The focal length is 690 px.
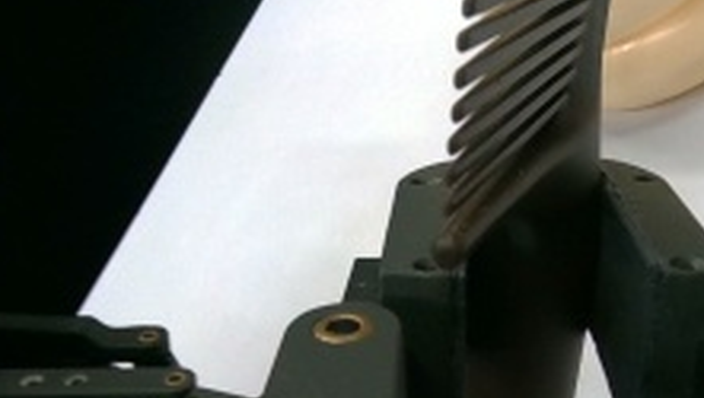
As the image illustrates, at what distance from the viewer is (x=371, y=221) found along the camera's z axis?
0.318m

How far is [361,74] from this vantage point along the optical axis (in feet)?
1.315

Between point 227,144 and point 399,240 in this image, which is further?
point 227,144

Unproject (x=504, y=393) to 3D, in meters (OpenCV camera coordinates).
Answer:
(0.021, 0.027, 0.093)

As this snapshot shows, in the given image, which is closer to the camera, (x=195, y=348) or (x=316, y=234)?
(x=316, y=234)

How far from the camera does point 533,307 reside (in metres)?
0.090

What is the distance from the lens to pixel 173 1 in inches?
43.56

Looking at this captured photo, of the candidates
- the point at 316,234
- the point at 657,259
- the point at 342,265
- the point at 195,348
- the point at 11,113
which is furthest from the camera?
the point at 11,113

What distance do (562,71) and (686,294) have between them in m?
0.031

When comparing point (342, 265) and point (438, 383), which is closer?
point (438, 383)

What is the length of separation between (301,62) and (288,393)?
0.419 metres

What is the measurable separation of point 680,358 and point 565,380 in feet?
0.081

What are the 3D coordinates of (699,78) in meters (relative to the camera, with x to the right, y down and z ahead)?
(0.112, -0.040, 0.211)

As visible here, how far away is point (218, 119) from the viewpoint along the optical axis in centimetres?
51.9

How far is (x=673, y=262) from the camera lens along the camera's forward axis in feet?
0.240

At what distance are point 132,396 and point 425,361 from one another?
0.378 feet

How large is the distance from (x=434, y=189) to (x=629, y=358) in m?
0.035

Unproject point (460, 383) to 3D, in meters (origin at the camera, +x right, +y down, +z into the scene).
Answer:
(0.013, 0.022, 0.079)

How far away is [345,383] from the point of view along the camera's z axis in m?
0.065

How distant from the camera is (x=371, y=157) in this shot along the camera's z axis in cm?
34.6

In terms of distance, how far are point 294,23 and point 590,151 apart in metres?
0.446

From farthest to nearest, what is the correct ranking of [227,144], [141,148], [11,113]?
[141,148] > [11,113] > [227,144]

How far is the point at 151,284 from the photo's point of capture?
0.455 metres
